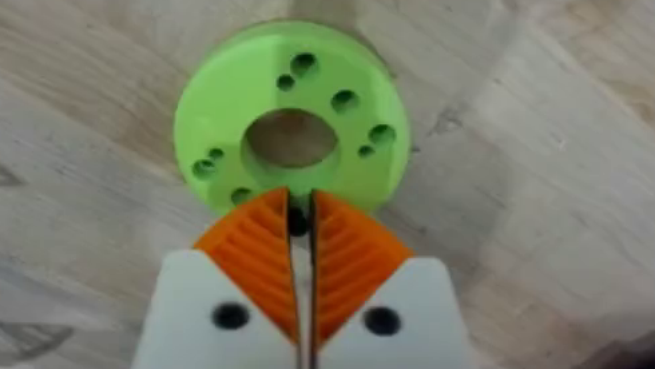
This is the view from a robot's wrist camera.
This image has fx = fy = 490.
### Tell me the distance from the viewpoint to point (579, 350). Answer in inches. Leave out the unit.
11.7

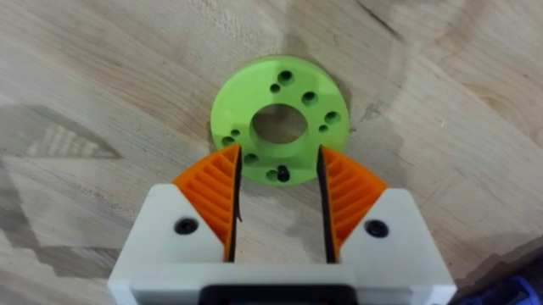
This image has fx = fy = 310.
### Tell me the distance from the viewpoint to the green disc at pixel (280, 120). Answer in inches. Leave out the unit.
8.7

